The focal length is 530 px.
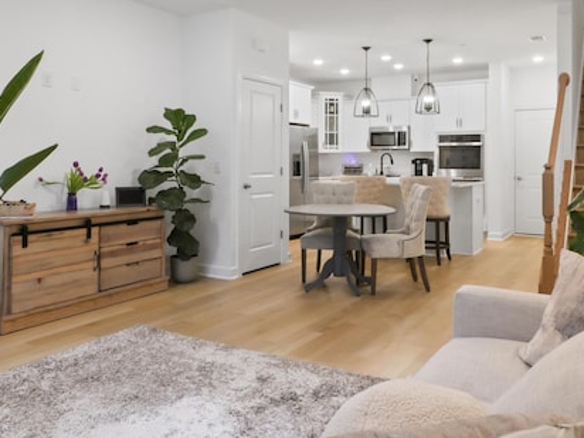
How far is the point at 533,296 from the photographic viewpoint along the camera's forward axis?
7.20 feet

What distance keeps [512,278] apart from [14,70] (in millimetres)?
4953

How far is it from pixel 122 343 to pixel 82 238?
1.14 meters

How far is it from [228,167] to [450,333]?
278 cm

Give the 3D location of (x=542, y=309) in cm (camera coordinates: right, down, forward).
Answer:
(102, 37, 213)

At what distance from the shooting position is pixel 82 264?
14.1 feet

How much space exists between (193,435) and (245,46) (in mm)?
4145

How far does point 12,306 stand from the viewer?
3.83 m

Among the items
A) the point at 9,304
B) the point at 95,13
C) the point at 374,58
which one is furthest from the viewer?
the point at 374,58

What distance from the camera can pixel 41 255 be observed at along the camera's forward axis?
3990mm

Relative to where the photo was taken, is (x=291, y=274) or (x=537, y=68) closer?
(x=291, y=274)

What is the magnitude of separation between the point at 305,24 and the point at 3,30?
306 cm

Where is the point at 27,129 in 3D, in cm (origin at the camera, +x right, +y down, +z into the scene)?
(-214, -73, 433)

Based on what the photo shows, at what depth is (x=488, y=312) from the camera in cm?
222

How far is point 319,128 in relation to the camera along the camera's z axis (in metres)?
9.31

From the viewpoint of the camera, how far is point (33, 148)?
172 inches

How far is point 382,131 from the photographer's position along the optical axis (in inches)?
357

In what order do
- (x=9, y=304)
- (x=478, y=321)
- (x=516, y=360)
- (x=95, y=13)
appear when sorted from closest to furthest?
(x=516, y=360) < (x=478, y=321) < (x=9, y=304) < (x=95, y=13)

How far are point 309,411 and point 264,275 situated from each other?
308cm

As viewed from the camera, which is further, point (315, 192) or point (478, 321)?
point (315, 192)

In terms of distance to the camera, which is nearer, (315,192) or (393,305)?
(393,305)

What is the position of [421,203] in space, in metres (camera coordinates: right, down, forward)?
(1.18, -0.15, 4.74)

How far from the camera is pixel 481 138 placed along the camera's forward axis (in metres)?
8.26
